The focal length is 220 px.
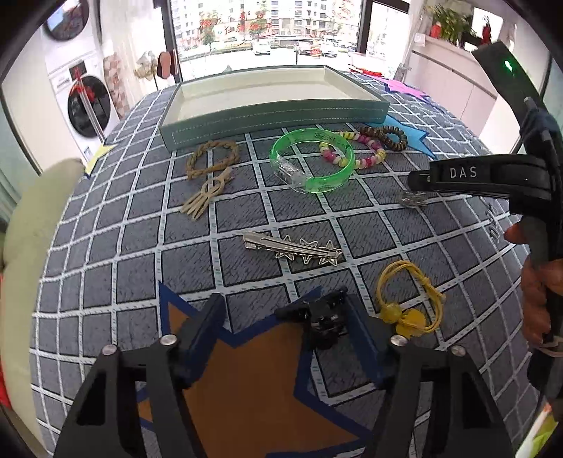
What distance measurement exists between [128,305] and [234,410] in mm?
98

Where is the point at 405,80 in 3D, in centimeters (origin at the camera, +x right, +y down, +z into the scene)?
(121.7, -160.9, 147.1)

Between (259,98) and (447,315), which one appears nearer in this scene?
(447,315)

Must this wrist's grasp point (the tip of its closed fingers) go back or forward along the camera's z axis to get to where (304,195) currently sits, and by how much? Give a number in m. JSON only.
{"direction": "forward", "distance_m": 0.039}

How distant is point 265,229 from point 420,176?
0.452 ft

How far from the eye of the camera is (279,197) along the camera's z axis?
0.552 feet

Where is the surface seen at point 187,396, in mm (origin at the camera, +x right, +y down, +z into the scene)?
(-54, 88, 91)

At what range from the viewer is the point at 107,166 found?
0.682 feet

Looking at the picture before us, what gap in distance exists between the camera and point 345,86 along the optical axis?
0.999ft

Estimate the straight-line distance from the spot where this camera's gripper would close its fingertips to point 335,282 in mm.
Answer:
34

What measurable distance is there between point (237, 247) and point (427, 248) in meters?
0.14

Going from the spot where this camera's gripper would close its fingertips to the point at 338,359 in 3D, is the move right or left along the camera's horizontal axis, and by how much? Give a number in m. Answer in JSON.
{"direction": "right", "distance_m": 0.031}

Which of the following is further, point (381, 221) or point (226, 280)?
point (381, 221)

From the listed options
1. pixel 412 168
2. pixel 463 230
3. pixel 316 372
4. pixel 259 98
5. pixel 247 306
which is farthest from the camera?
pixel 259 98

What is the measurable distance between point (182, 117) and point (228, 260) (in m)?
0.25

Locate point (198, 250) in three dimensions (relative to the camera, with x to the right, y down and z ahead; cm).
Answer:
(-5.8, 0.7, 14.1)

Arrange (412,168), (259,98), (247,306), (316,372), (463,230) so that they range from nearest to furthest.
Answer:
(316,372), (247,306), (463,230), (412,168), (259,98)

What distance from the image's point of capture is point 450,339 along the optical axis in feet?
0.35

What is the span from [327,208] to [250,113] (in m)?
0.14

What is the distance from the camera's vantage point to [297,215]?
0.520 ft

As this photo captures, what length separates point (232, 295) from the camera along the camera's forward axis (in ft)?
0.41

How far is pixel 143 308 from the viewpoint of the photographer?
11.7 cm

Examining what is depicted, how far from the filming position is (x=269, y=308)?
122mm

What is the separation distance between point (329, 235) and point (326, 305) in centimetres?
5.7

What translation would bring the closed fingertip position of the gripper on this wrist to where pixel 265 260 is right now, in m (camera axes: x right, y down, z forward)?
(-0.011, -0.022, 0.009)

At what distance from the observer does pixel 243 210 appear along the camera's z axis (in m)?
0.16

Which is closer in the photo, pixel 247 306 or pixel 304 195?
pixel 247 306
